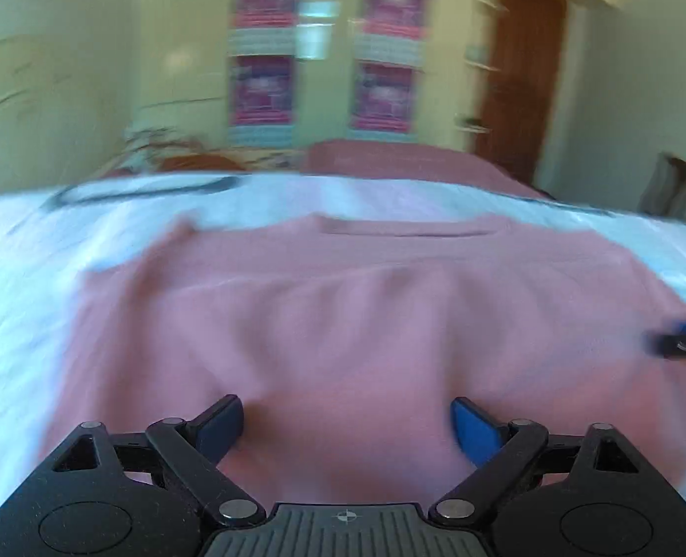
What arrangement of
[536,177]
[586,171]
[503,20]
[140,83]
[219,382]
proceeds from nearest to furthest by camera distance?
[219,382] → [140,83] → [503,20] → [586,171] → [536,177]

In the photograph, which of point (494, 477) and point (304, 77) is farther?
point (304, 77)

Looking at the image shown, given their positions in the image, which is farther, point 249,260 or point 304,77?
point 304,77

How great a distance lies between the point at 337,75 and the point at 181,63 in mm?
965

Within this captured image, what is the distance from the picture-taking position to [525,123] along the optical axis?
292.9 cm

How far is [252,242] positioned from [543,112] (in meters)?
3.566

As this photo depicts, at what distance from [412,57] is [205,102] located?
1.320 metres

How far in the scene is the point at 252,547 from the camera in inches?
1.90

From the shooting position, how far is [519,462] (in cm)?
7.1

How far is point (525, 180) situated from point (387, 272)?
11.897 ft

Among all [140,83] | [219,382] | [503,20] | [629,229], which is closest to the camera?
[219,382]

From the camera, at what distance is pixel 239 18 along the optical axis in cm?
175.4

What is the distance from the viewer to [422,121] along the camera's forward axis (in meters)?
2.353

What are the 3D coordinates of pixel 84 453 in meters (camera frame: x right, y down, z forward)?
(-0.068, 0.043, 0.072)

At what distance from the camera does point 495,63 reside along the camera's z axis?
100.81 inches

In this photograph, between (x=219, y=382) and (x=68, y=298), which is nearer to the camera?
(x=219, y=382)

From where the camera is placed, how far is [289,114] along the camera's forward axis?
7.108ft

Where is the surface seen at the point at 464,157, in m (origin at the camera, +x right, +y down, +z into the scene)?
(0.614, -0.630, 1.776)

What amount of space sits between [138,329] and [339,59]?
2294 mm

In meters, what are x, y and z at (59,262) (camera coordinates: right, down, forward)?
(-0.254, -0.021, 0.264)

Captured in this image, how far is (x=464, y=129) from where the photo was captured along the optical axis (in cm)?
267.5

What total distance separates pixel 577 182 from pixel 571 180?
0.085 metres

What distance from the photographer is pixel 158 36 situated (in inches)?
66.45
